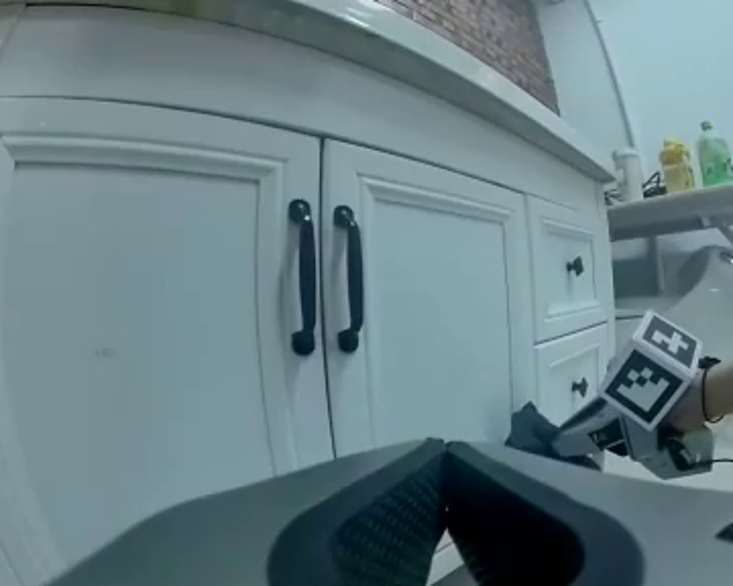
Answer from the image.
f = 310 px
Which object has the greater depth, pixel (218, 507) or pixel (314, 273)? Answer in a sentence.
The more distant is pixel (314, 273).
Check whether the distance from the camera to pixel (432, 88) is below 630 millimetres. Write 1 for yes and 0 for no.
1
Which lies at a shorter distance from the camera: pixel (204, 298) or pixel (377, 316)? Answer in a sentence.
Pixel (204, 298) sits closer.
For the log: distance between pixel (314, 273) and pixel (491, 332)? Tell me briefly.
Looks like 238 millimetres.
Depth estimate for pixel (239, 479), please. Answer in a sentence.
I'd estimate 245 millimetres.
Report the depth value at pixel (491, 332). Tell me briefly.
About 371 millimetres.
Now find how far pixel (239, 479) is from pixel (432, 88). Tell me briefly.
Straight line: 459 millimetres.
What is the Euclidean distance between pixel (204, 298) and pixel (377, 316)? Tell me briefly.
Looks like 153 millimetres.
